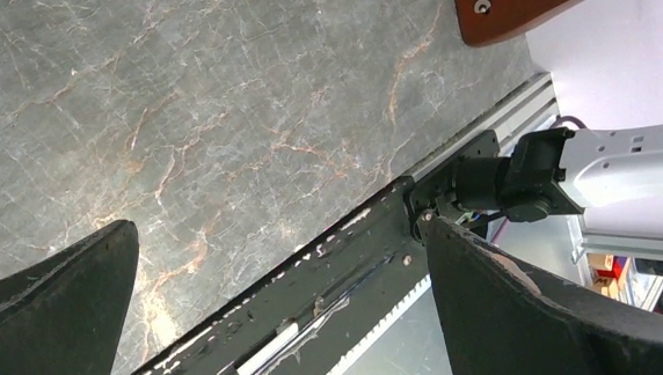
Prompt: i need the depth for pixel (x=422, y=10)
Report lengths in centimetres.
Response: 59.0 cm

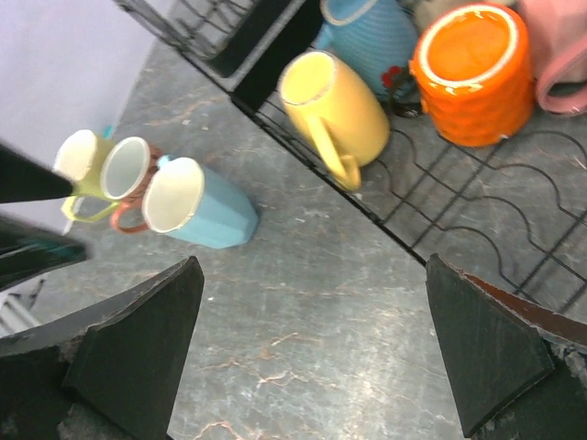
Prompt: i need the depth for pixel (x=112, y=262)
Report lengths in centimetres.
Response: 61.7 cm

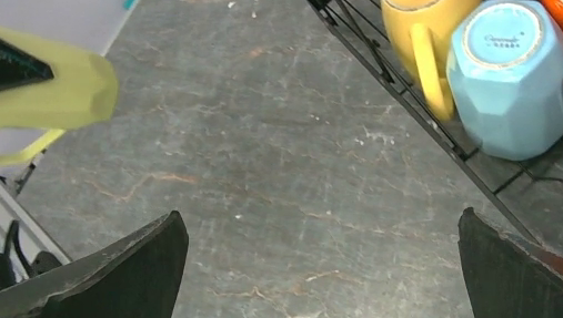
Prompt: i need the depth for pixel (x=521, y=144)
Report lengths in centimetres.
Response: 33.0 cm

